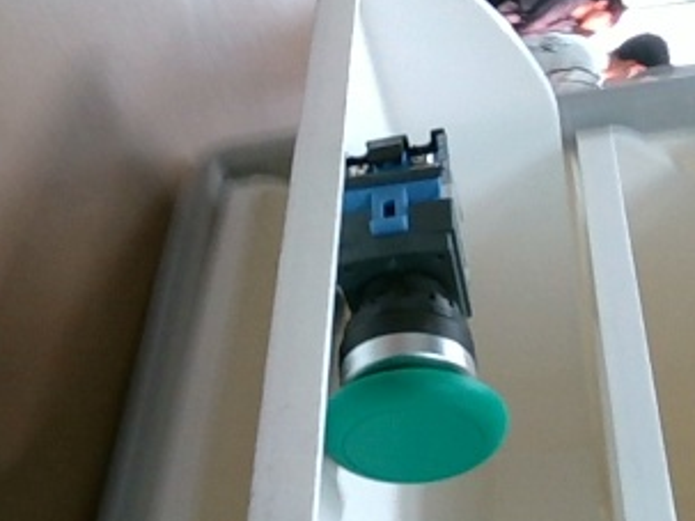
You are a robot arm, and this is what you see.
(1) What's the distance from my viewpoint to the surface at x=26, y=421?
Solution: Approximately 9.1 in.
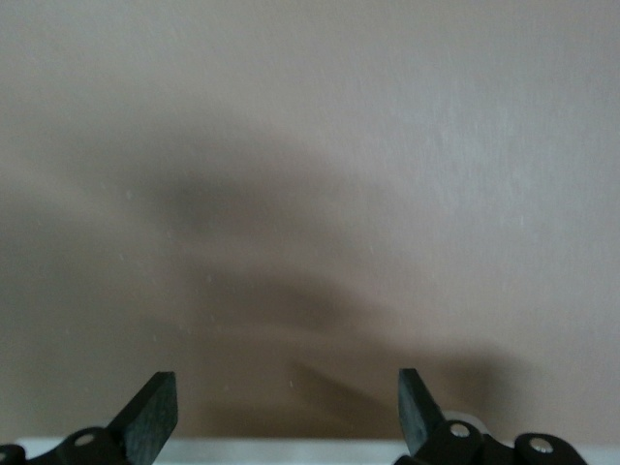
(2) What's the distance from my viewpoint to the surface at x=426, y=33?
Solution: Approximately 6.9 in.
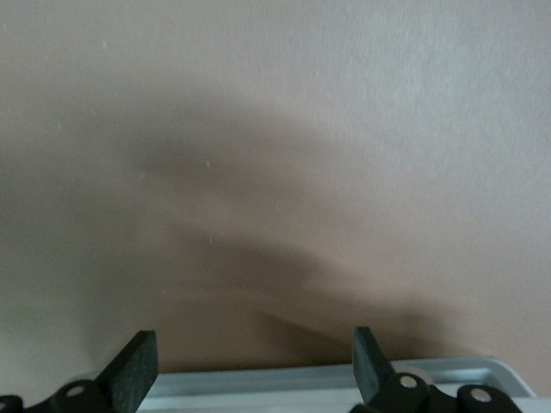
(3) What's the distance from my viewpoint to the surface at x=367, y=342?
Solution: Approximately 5.2 in.
